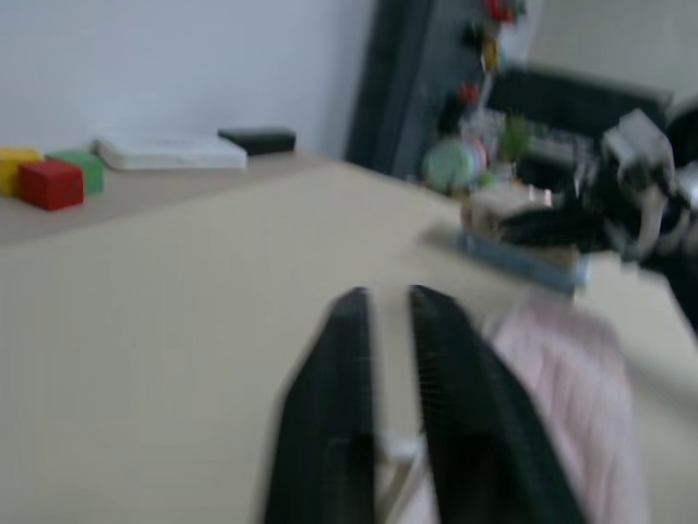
Operator: what is distance of the spot at 596,441 to the camera
[1] 11.3 inches
[2] 19.9 inches
Robot: 1
Operator: what is distance of the spot at 462,212 to the camera
[1] 10.4 inches
[2] 46.3 inches
[3] 22.0 inches
Robot: 3
Operator: what is distance of the spot at 566,444 to the camera
[1] 18.0 inches
[2] 3.9 inches
[3] 6.5 inches
[4] 10.8 inches
Robot: 4
Operator: what is distance of the spot at 495,356 to the camera
[1] 2.9 inches
[2] 2.0 inches
Robot: 1
Operator: what is distance of the spot at 525,288 to the camera
[1] 19.8 inches
[2] 39.3 inches
Robot: 1
Operator: what is distance of the spot at 491,326 to the camera
[1] 29.1 inches
[2] 15.3 inches
[3] 4.3 inches
[4] 8.1 inches
Robot: 2
